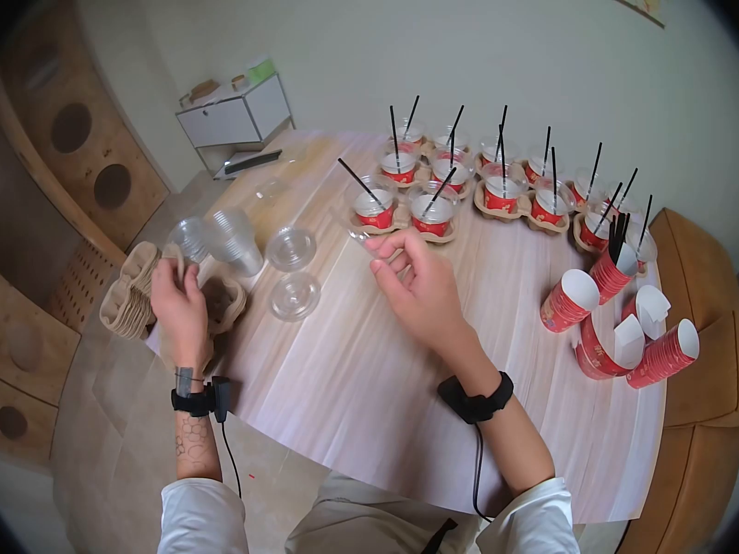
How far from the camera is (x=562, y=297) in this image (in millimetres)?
354

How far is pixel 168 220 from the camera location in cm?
197.7

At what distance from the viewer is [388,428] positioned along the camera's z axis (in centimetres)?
37.7

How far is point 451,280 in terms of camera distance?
287 millimetres

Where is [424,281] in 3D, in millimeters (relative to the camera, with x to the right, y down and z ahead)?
(53, 5, 276)

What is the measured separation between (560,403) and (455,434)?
18.4 cm

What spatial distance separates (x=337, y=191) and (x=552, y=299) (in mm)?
506

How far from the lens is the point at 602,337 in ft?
1.29

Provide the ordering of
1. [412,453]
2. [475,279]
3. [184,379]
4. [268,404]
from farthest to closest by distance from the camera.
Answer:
[475,279], [268,404], [412,453], [184,379]

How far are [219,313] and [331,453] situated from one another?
0.34 m

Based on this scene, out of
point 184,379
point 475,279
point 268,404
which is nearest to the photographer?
point 184,379

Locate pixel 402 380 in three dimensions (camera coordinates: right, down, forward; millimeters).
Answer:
(51, 159, 414)

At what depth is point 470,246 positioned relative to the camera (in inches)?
20.83

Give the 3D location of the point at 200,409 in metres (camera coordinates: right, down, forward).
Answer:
(-0.234, 0.183, 0.311)

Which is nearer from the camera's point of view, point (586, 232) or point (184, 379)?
point (184, 379)

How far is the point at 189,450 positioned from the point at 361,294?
384 mm

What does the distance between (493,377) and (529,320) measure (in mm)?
210

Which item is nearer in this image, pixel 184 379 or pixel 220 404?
pixel 184 379

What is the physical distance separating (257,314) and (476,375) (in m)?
0.40

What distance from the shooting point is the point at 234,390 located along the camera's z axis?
17.06 inches

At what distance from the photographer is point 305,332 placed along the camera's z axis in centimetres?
47.8

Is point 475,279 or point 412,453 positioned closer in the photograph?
point 412,453

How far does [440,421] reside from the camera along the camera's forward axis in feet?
1.23
